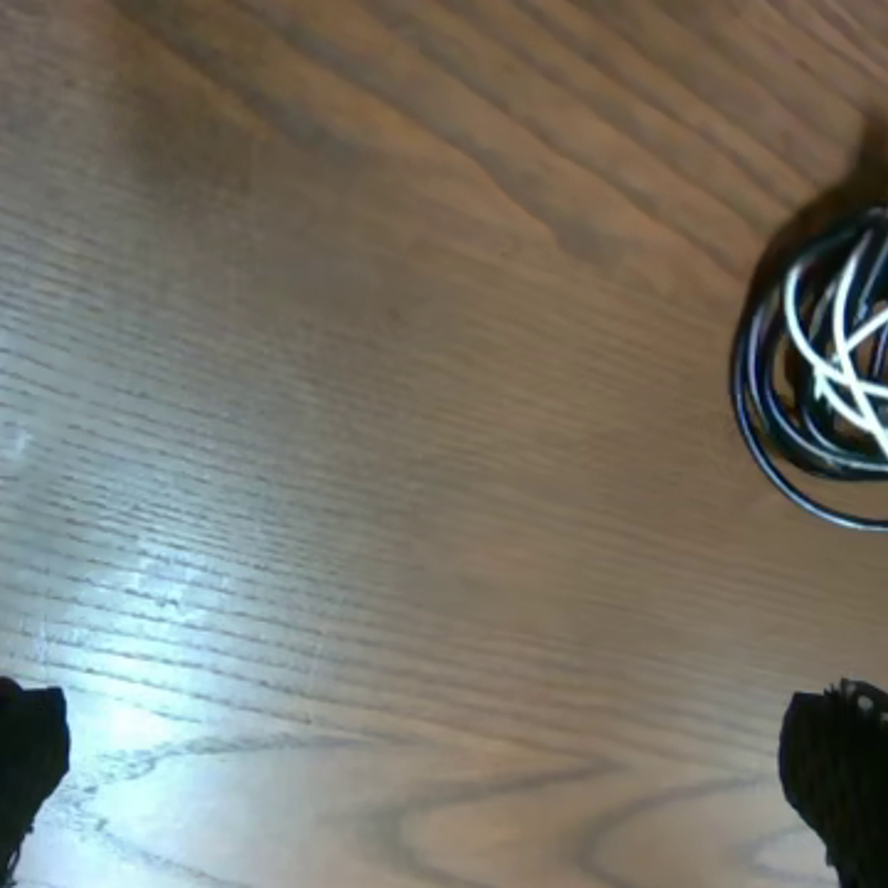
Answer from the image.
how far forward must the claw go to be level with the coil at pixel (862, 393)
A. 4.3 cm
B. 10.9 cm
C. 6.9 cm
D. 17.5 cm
D
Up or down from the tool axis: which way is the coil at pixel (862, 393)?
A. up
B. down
B
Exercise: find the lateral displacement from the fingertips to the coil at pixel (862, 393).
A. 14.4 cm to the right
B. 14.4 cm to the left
A
